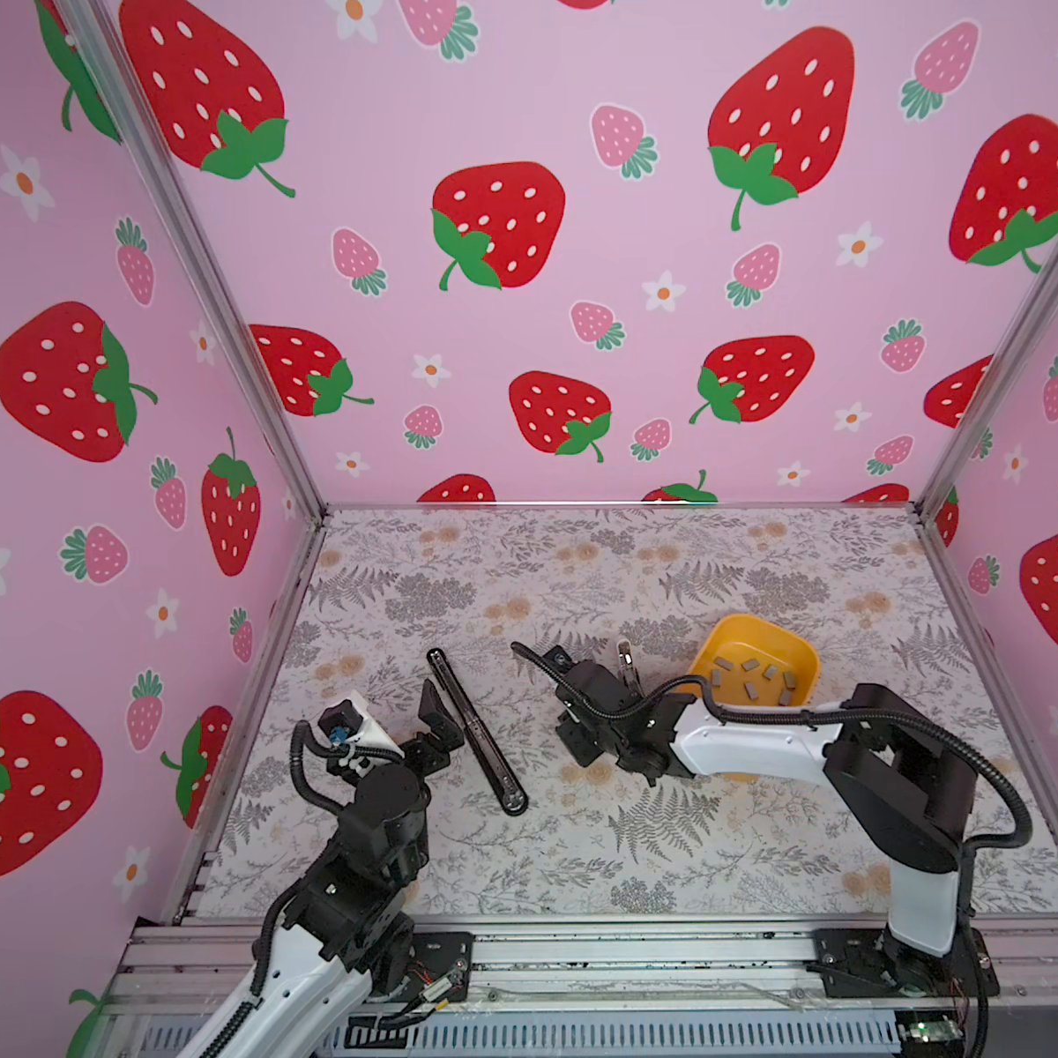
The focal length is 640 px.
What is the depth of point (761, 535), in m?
1.201
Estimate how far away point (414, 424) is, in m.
1.134
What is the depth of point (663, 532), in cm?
120.4
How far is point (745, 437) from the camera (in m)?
1.155
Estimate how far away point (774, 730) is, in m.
0.563
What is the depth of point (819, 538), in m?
1.197
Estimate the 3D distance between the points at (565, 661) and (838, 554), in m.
0.622
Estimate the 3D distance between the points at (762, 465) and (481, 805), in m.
0.776
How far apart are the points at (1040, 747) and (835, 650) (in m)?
0.328
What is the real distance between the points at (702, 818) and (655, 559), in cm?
46.1
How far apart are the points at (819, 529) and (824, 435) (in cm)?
17.4
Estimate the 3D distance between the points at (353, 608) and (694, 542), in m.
0.611
